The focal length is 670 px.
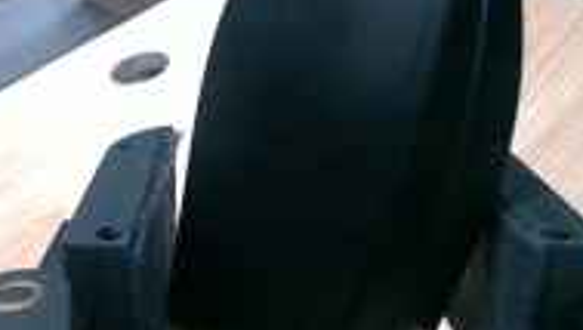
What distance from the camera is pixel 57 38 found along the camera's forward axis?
1.939 metres

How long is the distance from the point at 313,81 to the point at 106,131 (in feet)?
1.383

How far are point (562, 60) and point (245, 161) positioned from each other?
1.378 ft

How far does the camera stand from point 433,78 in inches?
2.74

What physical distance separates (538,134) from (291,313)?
355 mm

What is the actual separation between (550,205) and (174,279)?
0.165 ft

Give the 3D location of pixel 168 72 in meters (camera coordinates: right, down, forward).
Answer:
(-0.099, -0.074, 0.527)

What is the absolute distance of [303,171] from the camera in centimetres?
7.8

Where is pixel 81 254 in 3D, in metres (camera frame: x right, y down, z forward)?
(-0.023, 0.010, 0.073)

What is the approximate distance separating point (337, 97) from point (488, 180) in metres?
0.021

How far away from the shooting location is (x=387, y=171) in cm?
7.1

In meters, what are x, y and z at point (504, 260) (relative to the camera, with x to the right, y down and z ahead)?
(0.025, 0.011, 0.083)

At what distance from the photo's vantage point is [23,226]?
0.407 metres

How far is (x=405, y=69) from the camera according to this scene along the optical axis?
0.070 metres

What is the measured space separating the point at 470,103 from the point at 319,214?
2.0cm

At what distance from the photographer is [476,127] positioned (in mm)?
74

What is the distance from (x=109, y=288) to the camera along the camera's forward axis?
2.90 inches

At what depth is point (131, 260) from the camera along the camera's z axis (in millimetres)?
74
